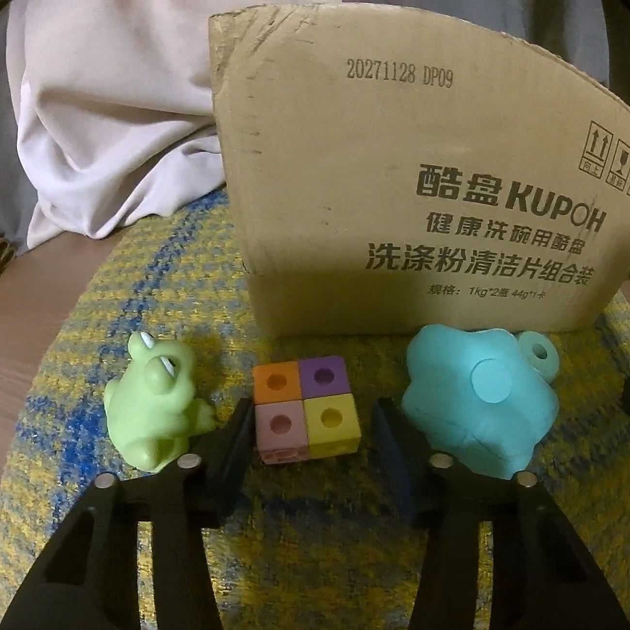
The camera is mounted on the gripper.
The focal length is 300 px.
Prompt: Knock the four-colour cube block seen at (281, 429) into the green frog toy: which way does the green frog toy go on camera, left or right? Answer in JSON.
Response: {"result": "left"}

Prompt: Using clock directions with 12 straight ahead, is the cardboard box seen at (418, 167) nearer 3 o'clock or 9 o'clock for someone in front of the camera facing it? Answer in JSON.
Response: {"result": "9 o'clock"}

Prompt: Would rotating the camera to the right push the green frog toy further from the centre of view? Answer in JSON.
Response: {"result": "yes"}

